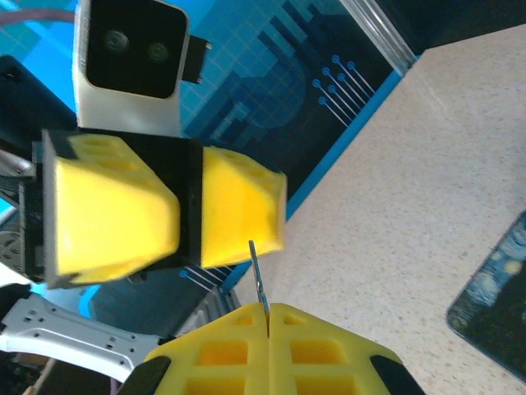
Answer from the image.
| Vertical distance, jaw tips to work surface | 11.2 in |
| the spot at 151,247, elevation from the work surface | 12.7 in |
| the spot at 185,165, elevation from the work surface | 12.5 in |
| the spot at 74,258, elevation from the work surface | 13.2 in |
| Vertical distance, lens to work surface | 13.4 in |
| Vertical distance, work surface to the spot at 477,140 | 0.0 in |
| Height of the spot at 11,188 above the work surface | 15.3 in |
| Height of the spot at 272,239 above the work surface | 11.4 in |
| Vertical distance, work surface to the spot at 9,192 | 15.3 in |
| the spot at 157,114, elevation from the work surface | 13.6 in |
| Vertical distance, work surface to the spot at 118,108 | 14.1 in |
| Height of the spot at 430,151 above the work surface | 0.0 in |
